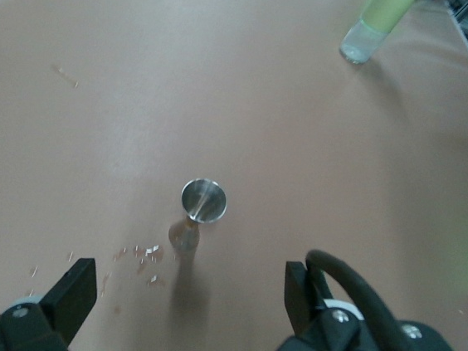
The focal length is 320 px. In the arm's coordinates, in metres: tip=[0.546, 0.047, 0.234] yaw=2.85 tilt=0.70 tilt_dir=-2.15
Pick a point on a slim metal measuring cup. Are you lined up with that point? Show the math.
Slim metal measuring cup: at (204, 200)
Going straight down, the gripper lands at: (156, 324)
Gap right in the picture ≈ 0.034 m
Gap up in the picture ≈ 0.108 m
Picture right, in the arm's axes = (cos(yaw), sin(yaw)) = (cos(2.85), sin(2.85)) = (-0.958, 0.287)
Picture up, in the arm's axes = (-sin(yaw), cos(yaw)) = (-0.287, -0.958)
Move = gap right · picture right + gap up · picture up = 0.034 · (-0.958, 0.287) + 0.108 · (-0.287, -0.958) = (-0.064, -0.094) m
Target = tip + move = (0.546, 0.047) + (-0.064, -0.094) = (0.482, -0.047) m
Length of the move = √((-0.064)² + (-0.094)²) = 0.114 m
Lined up (within 0.02 m)? 0.114 ≥ 0.02, so no
